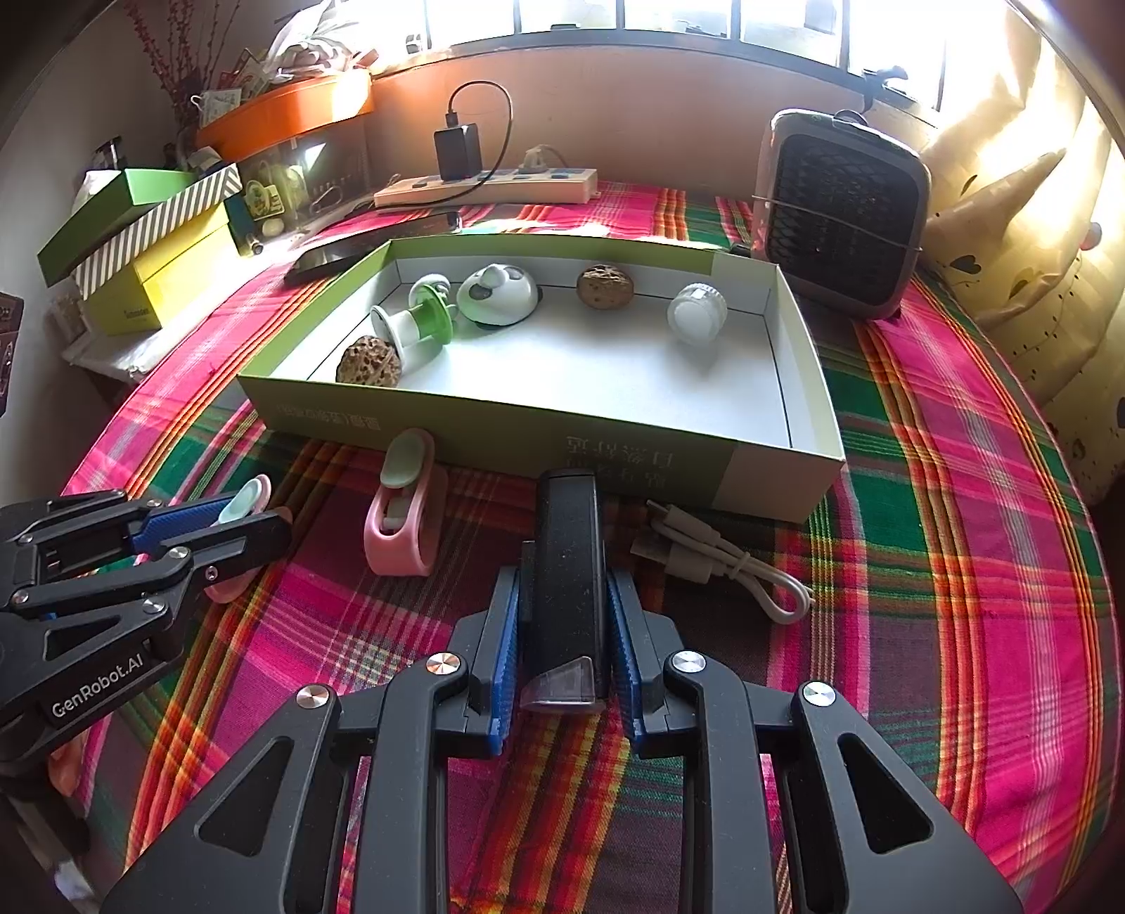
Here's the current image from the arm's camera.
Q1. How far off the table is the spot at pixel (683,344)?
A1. 0.0 centimeters

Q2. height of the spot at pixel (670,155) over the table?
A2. 3.8 centimeters

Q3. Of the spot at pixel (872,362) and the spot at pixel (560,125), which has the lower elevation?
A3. The spot at pixel (872,362)

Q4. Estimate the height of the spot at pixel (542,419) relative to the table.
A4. 3.3 centimeters

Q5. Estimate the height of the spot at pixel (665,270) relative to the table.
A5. 2.3 centimeters

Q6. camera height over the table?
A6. 12.3 centimeters

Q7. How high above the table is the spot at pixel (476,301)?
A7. 1.7 centimeters

